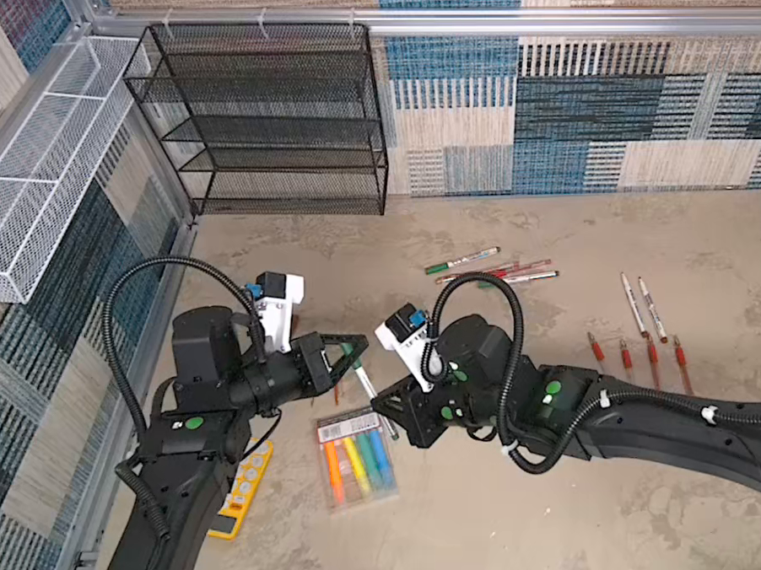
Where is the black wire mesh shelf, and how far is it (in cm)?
(253, 119), 111.3 cm
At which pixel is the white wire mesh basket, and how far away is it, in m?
(2, 240), 0.719 m
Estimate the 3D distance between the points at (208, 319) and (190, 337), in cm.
3.4
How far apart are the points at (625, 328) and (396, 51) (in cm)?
57.9
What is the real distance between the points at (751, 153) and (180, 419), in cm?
106.3
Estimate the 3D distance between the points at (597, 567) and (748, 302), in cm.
51.5
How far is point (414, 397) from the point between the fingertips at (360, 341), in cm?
13.4
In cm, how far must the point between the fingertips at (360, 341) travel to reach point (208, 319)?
20.2
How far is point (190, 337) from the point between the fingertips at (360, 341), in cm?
22.7
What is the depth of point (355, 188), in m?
1.237
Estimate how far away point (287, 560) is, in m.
0.827
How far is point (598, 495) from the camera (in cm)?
87.6
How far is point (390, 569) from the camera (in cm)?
81.7
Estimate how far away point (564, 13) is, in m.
0.972
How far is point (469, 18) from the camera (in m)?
0.977
